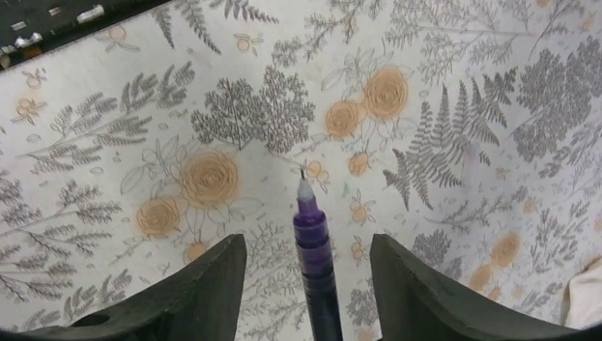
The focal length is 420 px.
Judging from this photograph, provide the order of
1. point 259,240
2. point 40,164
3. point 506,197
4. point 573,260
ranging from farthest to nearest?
point 573,260, point 506,197, point 259,240, point 40,164

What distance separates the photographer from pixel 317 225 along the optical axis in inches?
4.50

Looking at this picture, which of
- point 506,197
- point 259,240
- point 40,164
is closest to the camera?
point 40,164

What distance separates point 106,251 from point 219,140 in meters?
0.103

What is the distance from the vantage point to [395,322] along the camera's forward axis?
102 mm

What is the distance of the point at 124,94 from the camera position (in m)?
0.250

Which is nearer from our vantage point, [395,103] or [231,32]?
[231,32]

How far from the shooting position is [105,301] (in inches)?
11.00

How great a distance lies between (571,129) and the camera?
0.423 m

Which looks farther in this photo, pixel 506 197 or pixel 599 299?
pixel 599 299

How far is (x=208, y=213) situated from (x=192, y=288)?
20.2 cm

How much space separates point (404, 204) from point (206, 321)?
0.952 ft

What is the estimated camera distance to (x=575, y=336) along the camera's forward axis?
1.49 inches

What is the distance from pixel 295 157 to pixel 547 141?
0.896 ft

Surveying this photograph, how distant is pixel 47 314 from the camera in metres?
0.266

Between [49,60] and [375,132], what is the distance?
220 mm

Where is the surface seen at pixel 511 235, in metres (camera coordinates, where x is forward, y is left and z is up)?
(0.432, -0.222, -0.069)

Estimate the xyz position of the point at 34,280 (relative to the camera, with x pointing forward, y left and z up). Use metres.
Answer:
(0.258, 0.166, -0.069)

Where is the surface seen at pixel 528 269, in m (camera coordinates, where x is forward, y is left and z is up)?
(0.462, -0.258, -0.112)

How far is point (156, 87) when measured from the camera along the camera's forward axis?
25.6 cm

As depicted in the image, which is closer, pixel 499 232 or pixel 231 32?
pixel 231 32

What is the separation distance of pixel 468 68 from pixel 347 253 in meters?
0.184

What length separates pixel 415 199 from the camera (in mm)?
364
